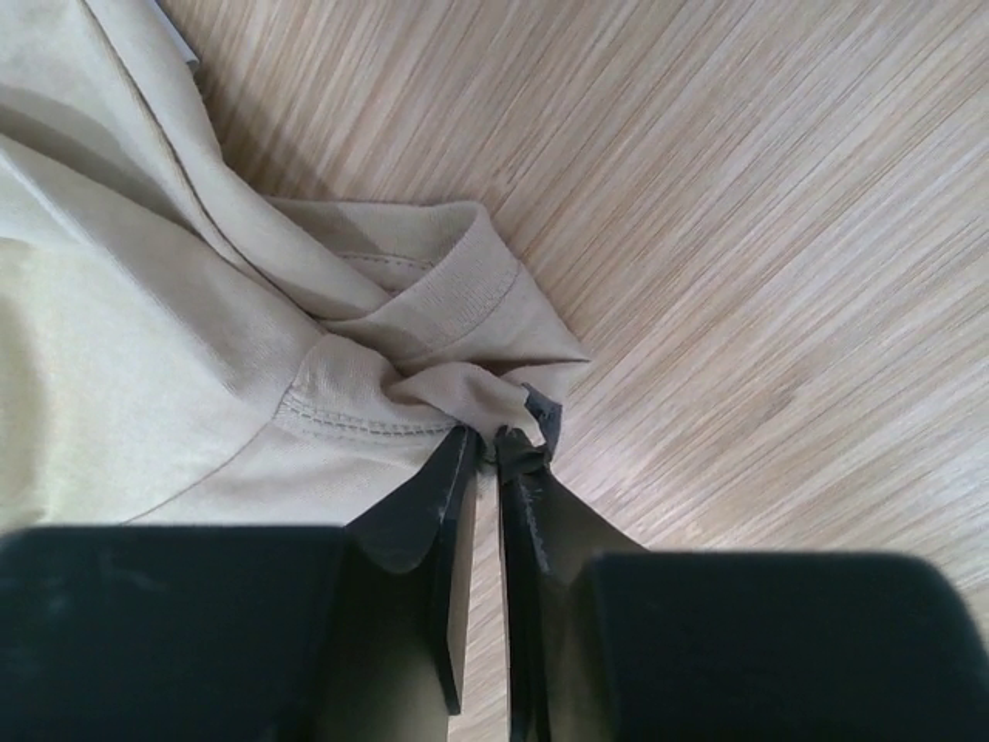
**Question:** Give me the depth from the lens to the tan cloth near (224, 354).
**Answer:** 15.7 cm.

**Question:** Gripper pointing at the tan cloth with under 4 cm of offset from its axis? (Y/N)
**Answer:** N.

